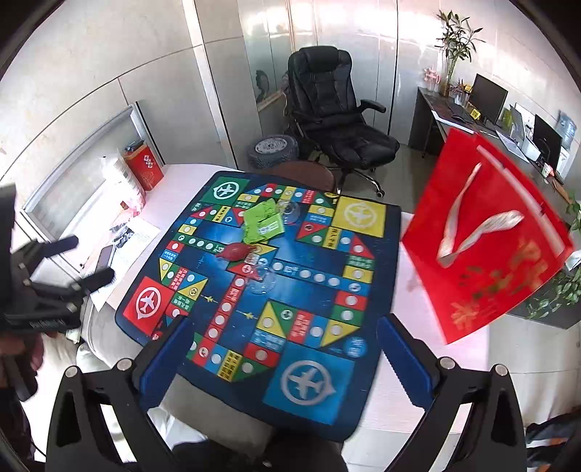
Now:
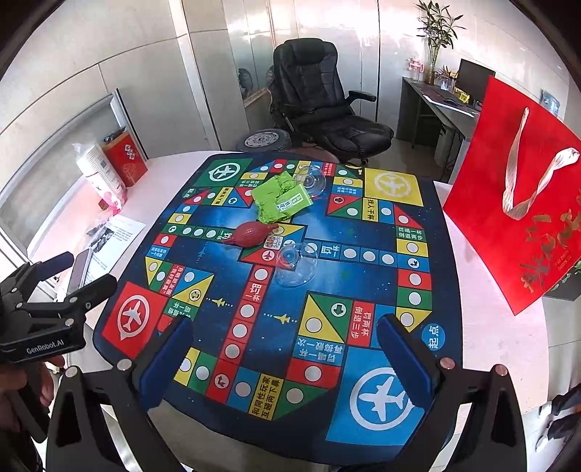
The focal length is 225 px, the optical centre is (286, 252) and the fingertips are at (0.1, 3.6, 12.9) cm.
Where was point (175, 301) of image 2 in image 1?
[179, 295]
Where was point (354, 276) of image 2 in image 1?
[303, 292]
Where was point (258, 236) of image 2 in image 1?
[241, 253]
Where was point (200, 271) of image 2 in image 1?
[198, 275]
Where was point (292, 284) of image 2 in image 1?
[259, 292]
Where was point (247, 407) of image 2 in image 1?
[217, 371]
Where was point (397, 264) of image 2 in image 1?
[339, 286]
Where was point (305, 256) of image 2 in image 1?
[271, 272]
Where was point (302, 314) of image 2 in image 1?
[261, 314]
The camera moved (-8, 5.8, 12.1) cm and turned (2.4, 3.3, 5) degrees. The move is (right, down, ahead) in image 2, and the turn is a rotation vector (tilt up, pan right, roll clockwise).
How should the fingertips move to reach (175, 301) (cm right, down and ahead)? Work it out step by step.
In image 1: (179, 295)
Lens distortion: too large to triangulate
Depth by eye ~ 31.9 cm
Right of the camera ~ -17.6 cm
Down from the camera ~ 7.8 cm
From the fingertips = (right, down, depth) - fingertips = (-17.6, 7.8, 31.9) - (0.1, 3.6, 12.9) = (-17.7, 4.2, 19.0) cm
Between the fingers? no
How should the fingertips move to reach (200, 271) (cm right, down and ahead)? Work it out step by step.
In image 1: (198, 275)
Lens distortion: small
With the camera's turn undone = (198, 275) rotated by (-2.4, -3.3, -5) degrees = (185, 294)
Shift in y = 294 - 271 = 23 px
Pixels from centre = 294 - 252 = 42 px
Depth = (focal length * move down - pixels from centre * move ahead) / shift = (225 * 5.8 - 42 * 12.1) / 23 = (1305 - 508.2) / 23 = 796.8 / 23 = 34.6 cm
Right of the camera ~ -14.0 cm
Down from the camera ~ 3.1 cm
From the fingertips = (right, down, depth) - fingertips = (-14.0, 3.1, 34.6) - (0.1, 3.6, 12.9) = (-14.1, -0.5, 21.7) cm
Between the fingers? no
